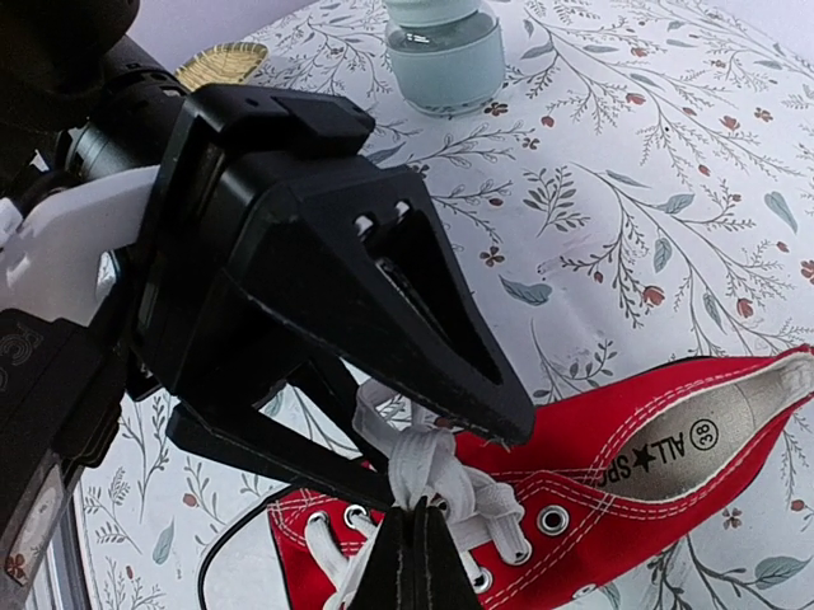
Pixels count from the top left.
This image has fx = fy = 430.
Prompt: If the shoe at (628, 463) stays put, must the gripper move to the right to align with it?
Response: Yes.

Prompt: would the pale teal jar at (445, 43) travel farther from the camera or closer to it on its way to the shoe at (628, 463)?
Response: closer

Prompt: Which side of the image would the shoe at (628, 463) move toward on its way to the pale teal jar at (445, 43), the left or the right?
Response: left

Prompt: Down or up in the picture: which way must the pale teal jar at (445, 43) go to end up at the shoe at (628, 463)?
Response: down

